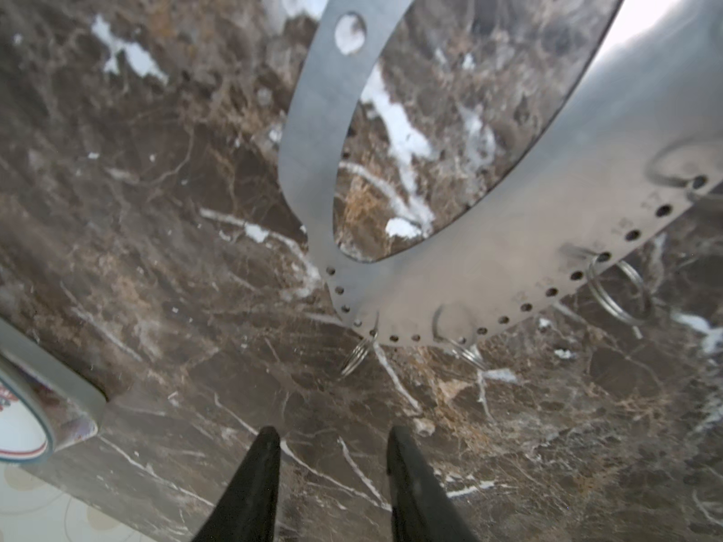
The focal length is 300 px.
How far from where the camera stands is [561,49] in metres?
0.084

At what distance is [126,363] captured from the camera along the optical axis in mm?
181

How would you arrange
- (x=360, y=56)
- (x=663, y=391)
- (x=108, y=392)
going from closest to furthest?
(x=360, y=56) < (x=663, y=391) < (x=108, y=392)

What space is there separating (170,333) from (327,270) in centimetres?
10.3

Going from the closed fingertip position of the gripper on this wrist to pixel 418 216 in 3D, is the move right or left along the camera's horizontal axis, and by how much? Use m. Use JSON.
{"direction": "right", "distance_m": 0.030}

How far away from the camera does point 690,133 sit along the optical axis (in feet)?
0.305

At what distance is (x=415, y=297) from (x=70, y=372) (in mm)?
235

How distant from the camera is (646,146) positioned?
0.095 meters

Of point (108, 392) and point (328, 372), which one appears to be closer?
point (328, 372)

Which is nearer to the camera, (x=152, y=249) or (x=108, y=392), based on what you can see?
(x=152, y=249)

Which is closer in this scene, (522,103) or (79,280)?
(522,103)

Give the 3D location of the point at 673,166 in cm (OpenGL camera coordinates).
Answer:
(9.0, 2.8, -9.7)

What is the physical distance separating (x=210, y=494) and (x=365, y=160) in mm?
331

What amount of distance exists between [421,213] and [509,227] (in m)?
0.030

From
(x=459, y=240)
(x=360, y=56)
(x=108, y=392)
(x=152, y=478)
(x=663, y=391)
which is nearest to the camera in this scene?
(x=360, y=56)

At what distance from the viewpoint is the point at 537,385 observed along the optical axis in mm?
152

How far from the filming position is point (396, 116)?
95 millimetres

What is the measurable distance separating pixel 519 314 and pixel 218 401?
181 mm

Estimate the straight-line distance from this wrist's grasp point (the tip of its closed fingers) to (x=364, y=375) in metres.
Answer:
0.068

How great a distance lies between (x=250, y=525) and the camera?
0.196ft

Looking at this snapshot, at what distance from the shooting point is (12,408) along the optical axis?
211 mm

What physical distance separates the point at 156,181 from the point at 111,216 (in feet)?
0.105

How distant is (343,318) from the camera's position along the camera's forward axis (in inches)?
5.46

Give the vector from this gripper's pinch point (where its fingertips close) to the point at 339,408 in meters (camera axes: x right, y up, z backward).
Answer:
(-0.004, -0.025, -0.086)

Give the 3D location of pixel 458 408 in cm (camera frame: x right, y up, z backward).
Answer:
(5.1, -6.9, -16.7)

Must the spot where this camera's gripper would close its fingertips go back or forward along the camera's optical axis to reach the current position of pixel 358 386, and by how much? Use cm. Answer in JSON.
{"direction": "forward", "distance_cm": 7.3}

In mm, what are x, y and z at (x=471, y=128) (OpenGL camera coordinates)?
(33, 40, -96)
